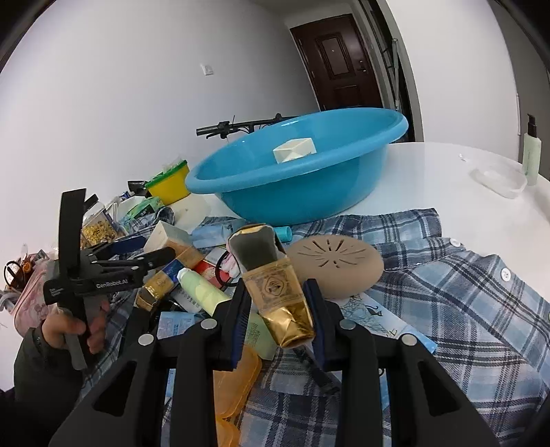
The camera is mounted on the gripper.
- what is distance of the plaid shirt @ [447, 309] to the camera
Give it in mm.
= 103
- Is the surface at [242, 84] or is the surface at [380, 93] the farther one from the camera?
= surface at [380, 93]
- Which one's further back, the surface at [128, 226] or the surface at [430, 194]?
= surface at [128, 226]
